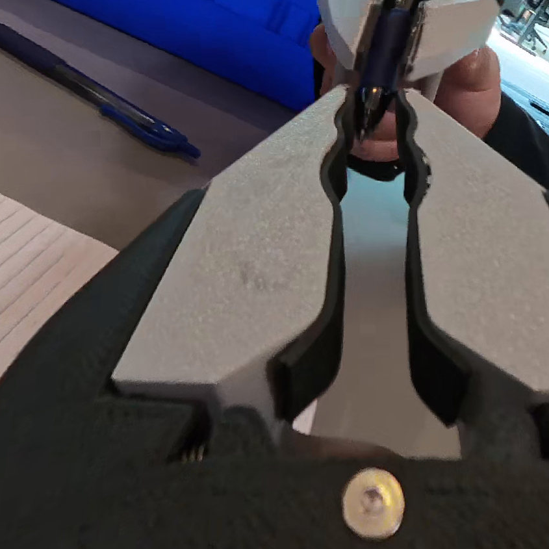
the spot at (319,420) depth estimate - 0.221 meters
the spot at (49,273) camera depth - 0.219 meters
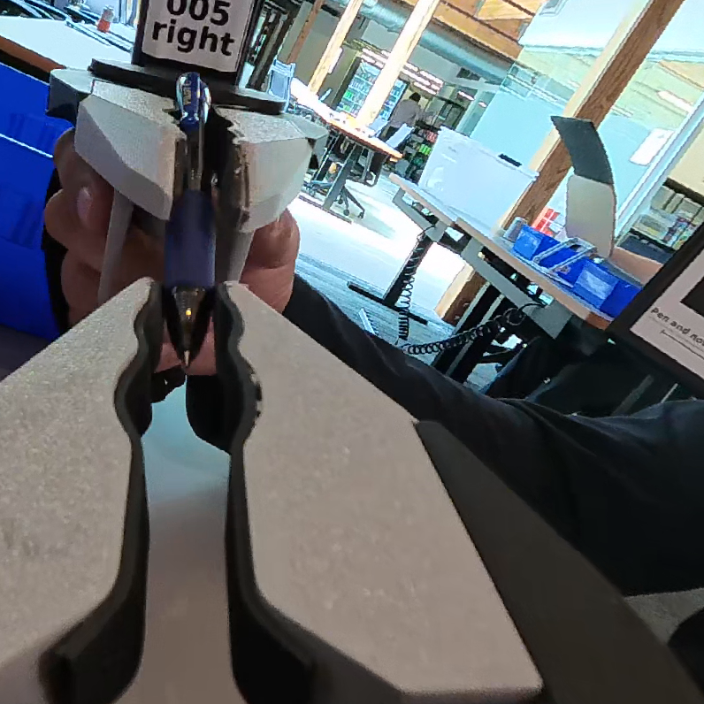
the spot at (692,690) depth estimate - 0.073 meters
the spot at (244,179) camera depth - 0.155 meters
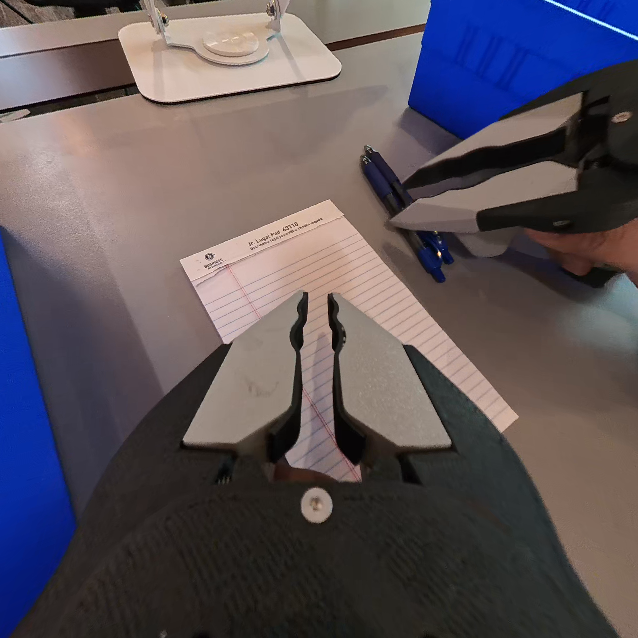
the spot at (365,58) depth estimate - 0.339 meters
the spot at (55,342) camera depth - 0.160 meters
